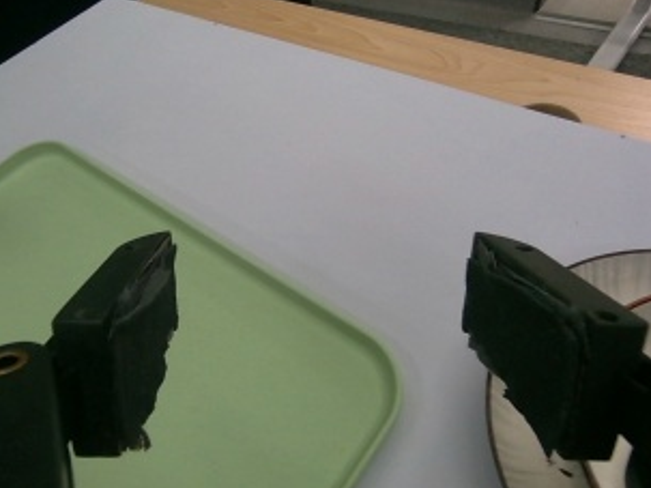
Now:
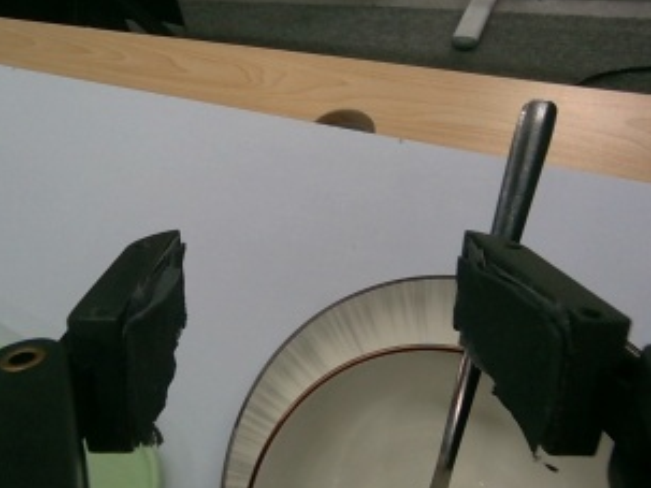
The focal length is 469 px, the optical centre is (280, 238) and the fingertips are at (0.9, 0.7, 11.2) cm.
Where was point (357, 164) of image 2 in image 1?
[576, 150]
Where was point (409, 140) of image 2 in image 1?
[632, 136]
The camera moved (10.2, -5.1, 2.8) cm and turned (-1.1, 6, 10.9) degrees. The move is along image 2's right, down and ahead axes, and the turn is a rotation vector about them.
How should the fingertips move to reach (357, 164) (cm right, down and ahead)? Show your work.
Match in image 1: (576, 150)
Lens distortion: small
Corrected for the turn = (576, 150) rotated by (1.1, -6, -10.9) degrees = (492, 99)
Shift in x = 492 - 357 = 135 px
Pixels from centre = 492 - 280 = 212 px
Depth = (focal length × move right - pixels from centre × move ahead) / shift = (469 × 10.2 - 212 × 2.8) / 135 = (4783.8 - 593.6) / 135 = 4190.2 / 135 = 31.0 cm
Right of the camera = (x - centre x) × depth / focal length = (357 - 280) × 31.0 / 469 = 5.1 cm
Down from the camera = (y - centre y) × depth / focal length = (164 - 238) × 31.0 / 469 = -4.9 cm
Offset = (right, down, depth) - fingertips = (5.1, -4.9, 31.0) - (0.9, 0.7, 11.2) = (4.2, -5.6, 19.8) cm
Between the fingers? no
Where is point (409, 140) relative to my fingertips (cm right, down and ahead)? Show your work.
Match in image 1: (632, 136)
Lens distortion: small
Corrected for the turn = (632, 136) rotated by (1.1, -6, -10.9) degrees = (538, 77)
Shift in x = 538 - 409 = 129 px
Pixels from centre = 538 - 280 = 258 px
Depth = (focal length × move right - pixels from centre × move ahead) / shift = (469 × 10.2 - 258 × 2.8) / 129 = (4783.8 - 722.4) / 129 = 4061.4 / 129 = 31.5 cm
Right of the camera = (x - centre x) × depth / focal length = (409 - 280) × 31.5 / 469 = 8.7 cm
Down from the camera = (y - centre y) × depth / focal length = (140 - 238) × 31.5 / 469 = -6.6 cm
Offset = (right, down, depth) - fingertips = (8.7, -6.6, 31.5) - (0.9, 0.7, 11.2) = (7.8, -7.3, 20.3) cm
Between the fingers? no
